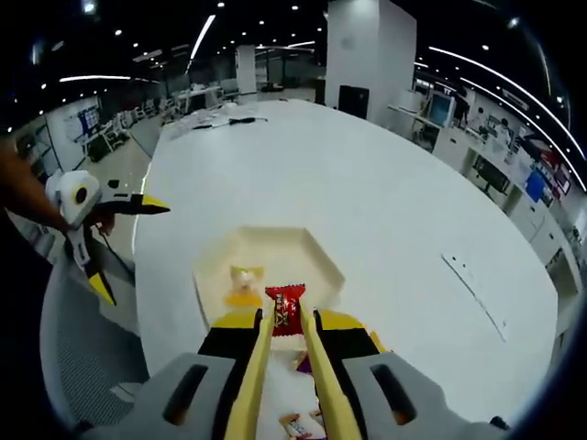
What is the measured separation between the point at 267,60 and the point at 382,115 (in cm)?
435.8

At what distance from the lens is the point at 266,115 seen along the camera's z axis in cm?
101.4

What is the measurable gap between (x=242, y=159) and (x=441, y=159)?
2159 mm

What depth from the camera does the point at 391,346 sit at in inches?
8.33

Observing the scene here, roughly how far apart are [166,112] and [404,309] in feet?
21.10

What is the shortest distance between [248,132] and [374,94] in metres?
2.23

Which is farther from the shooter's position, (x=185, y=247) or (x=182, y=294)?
(x=185, y=247)

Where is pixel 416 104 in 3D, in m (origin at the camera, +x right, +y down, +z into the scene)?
(1.597, -1.517, 1.687)

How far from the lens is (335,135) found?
0.77 meters

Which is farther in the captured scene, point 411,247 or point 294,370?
point 411,247

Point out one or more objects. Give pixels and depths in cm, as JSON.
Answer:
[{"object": "red-wrapped candy", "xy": [283, 310], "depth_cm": 12.9}, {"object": "cream hexagonal tray", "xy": [313, 260], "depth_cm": 31.3}, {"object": "white table", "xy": [385, 164], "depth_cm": 59.1}]

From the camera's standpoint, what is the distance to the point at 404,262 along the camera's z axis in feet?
1.04

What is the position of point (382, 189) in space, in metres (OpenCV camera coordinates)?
(0.253, -0.097, 0.483)

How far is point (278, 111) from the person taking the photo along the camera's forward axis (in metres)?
1.10

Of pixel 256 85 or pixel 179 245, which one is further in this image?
pixel 256 85

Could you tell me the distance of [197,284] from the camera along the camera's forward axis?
0.26 m

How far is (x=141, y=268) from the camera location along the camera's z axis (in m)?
0.30

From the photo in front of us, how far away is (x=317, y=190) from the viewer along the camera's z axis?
469 mm
